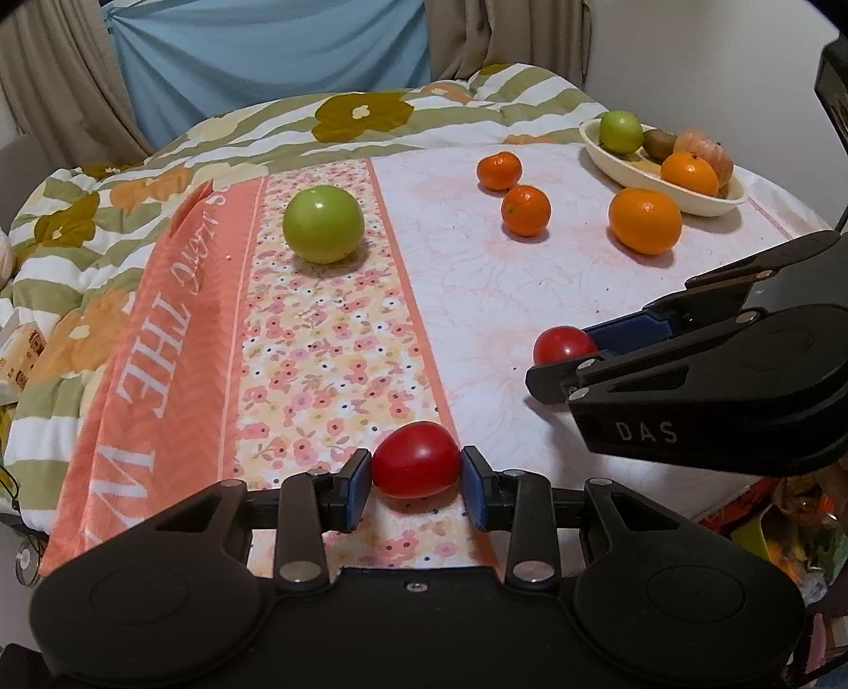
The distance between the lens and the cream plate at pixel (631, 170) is 11.0 in.
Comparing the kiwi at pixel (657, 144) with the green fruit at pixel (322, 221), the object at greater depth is the kiwi.
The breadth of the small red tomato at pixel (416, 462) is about 1.3 in.
